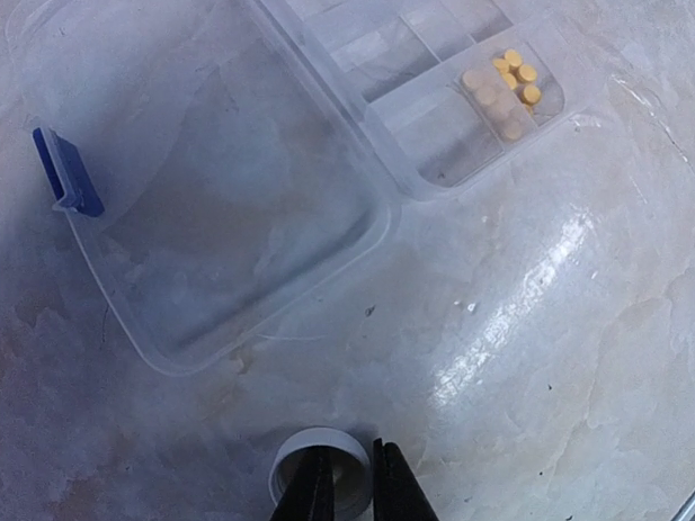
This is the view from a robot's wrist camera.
* **estimated depth of the surface at 268,374:** 9.8 cm
* **distance from camera to the surface at 398,464:** 8.0 cm
* **lens-to-surface at 611,468 distance:** 10.0 cm
* **the surface at 536,66 distance from viewpoint:** 10.1 cm
* **the surface at 482,228 z-depth:** 10.0 cm
* **measured depth of the surface at 328,437:** 9.8 cm
